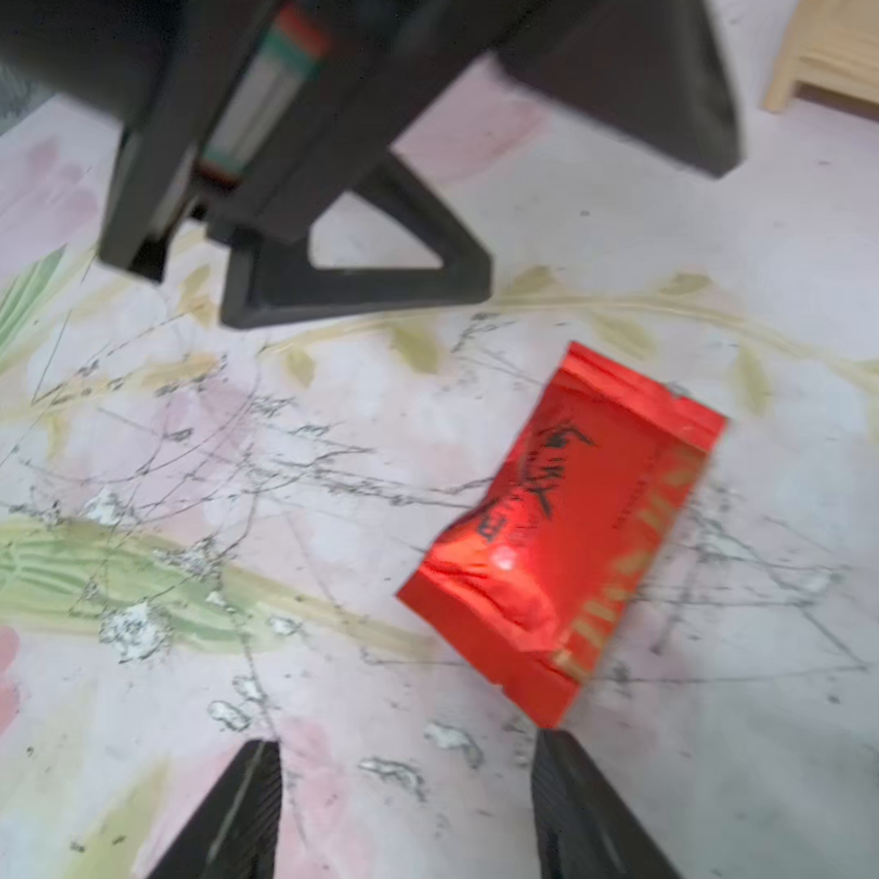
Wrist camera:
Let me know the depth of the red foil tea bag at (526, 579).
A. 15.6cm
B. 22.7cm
A

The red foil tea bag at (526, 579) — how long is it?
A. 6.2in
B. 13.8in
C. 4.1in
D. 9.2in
C

